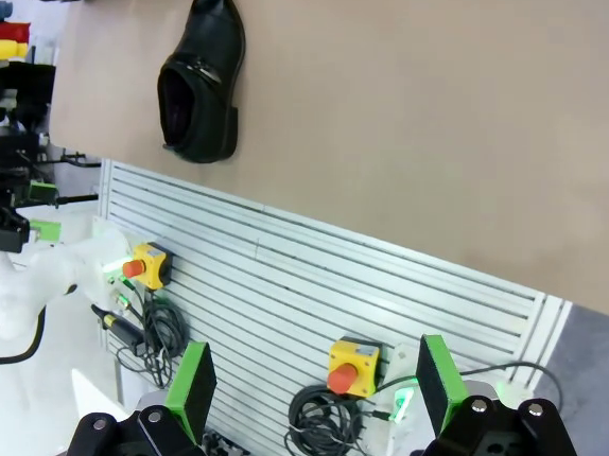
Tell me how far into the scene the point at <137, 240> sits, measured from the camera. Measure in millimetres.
870 millimetres.
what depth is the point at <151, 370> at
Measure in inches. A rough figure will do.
35 inches.
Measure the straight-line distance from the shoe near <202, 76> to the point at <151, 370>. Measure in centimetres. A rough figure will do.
75 centimetres.
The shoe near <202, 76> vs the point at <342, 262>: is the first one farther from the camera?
No.
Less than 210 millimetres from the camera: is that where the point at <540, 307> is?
No.
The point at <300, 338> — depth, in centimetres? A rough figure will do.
69 centimetres.
